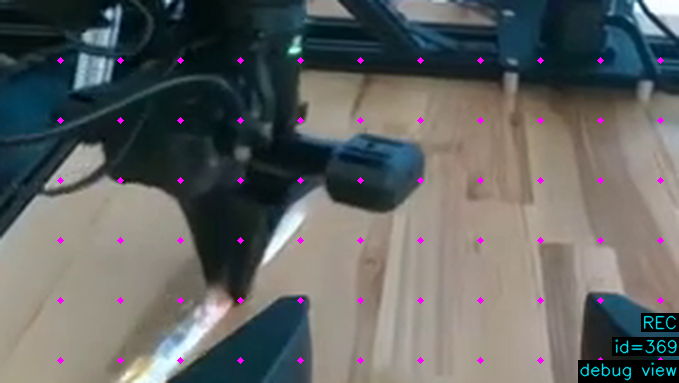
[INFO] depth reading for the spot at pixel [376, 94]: 64.1 cm
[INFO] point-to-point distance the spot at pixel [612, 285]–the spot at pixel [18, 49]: 54.1 cm
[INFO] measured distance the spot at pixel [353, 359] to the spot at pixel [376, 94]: 29.1 cm
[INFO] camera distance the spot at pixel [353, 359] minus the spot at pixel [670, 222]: -9.4 cm
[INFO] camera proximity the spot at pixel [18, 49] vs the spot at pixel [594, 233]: the spot at pixel [594, 233]
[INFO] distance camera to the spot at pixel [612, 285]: 44.2 cm
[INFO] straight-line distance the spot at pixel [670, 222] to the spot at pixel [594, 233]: 5.2 cm
